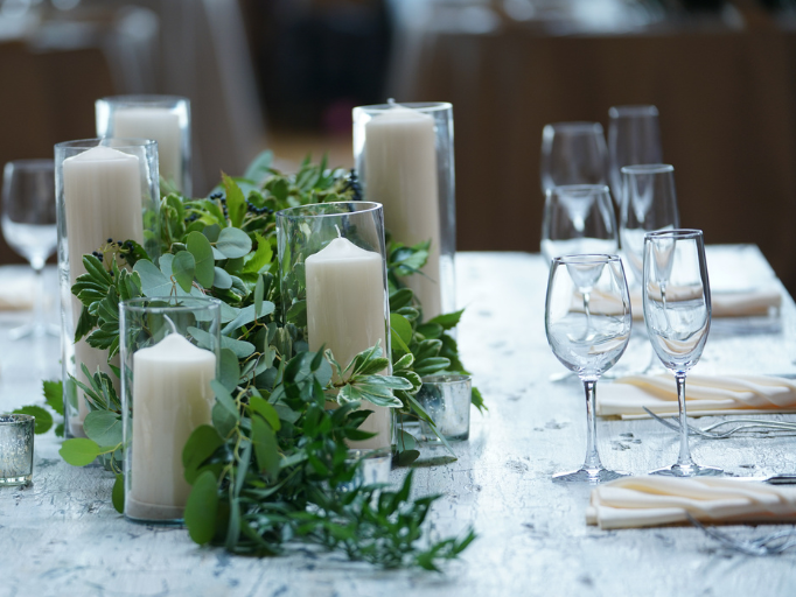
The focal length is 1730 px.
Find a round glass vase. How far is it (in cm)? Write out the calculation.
Pixel: (93, 225)
Edges: (65, 435), (114, 139)
Span in pixels = √((114 − 65)² + (435 − 139)²) = 300 px
Physical span ≈ 29.8 cm
Depth = focal length × physical span ÷ span in pixels = 1730 × 29.8 ÷ 300 = 171.8 cm
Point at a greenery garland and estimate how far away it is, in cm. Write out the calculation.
Pixel: (267, 379)
Edges: (159, 215), (393, 564)
Span in pixels = √((393 − 159)² + (564 − 215)²) = 420 px
Physical span ≈ 38.0 cm
Depth = focal length × physical span ÷ span in pixels = 1730 × 38.0 ÷ 420 = 156.5 cm
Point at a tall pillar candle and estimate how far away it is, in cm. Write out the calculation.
Pixel: (349, 316)
Edges: (335, 239), (375, 447)
Span in pixels = √((375 − 335)² + (447 − 239)²) = 212 px
Physical span ≈ 19.5 cm
Depth = focal length × physical span ÷ span in pixels = 1730 × 19.5 ÷ 212 = 159.1 cm
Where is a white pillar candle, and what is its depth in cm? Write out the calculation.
Pixel: (99, 223)
Edges: (78, 428), (106, 148)
Span in pixels = √((106 − 78)² + (428 − 148)²) = 281 px
Physical span ≈ 27.8 cm
Depth = focal length × physical span ÷ span in pixels = 1730 × 27.8 ÷ 281 = 171.2 cm
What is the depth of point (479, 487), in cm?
159.9
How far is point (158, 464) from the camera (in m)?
1.506
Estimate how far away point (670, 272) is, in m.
1.580
